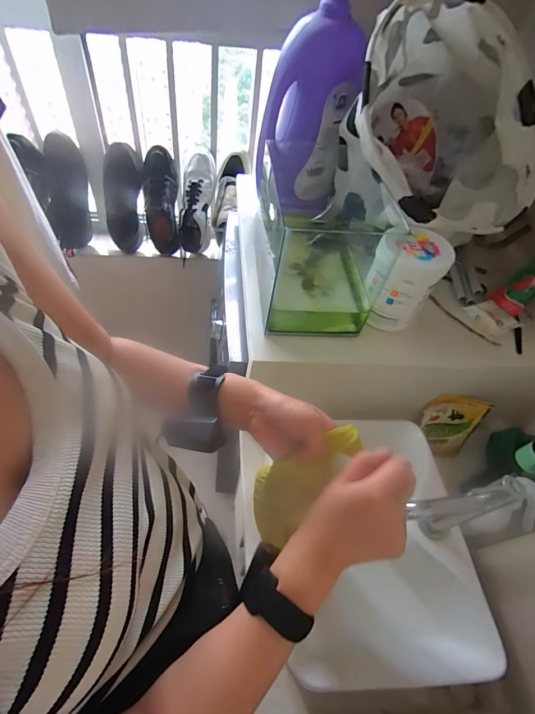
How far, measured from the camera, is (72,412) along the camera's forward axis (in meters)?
0.218

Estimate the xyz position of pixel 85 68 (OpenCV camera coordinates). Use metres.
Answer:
(-0.511, -0.777, 1.010)

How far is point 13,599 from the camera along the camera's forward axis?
5.50 inches

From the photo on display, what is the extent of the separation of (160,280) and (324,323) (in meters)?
0.869

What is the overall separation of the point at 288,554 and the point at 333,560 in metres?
0.038

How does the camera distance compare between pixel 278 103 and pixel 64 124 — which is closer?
pixel 278 103

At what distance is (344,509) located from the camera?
0.278m

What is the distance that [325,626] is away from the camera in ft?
1.683

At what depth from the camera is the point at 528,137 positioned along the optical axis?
703 mm

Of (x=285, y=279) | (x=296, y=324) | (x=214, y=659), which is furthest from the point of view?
(x=285, y=279)

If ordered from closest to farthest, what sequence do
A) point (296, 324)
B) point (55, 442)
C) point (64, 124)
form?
point (55, 442)
point (296, 324)
point (64, 124)

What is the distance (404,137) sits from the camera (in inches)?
32.72

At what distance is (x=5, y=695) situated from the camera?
126 mm

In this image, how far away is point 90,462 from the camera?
0.701 ft

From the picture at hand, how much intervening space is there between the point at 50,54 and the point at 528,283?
1.312 metres

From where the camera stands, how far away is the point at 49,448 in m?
0.200

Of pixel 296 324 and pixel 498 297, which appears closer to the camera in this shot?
pixel 296 324

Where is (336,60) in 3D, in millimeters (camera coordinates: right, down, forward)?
(124, -557, 759)

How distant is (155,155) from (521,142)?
3.108 ft

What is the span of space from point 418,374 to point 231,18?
0.933m

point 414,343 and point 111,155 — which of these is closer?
point 414,343

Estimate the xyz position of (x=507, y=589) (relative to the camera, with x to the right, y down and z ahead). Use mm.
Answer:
(359, 354, 502)

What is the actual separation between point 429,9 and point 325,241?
373mm
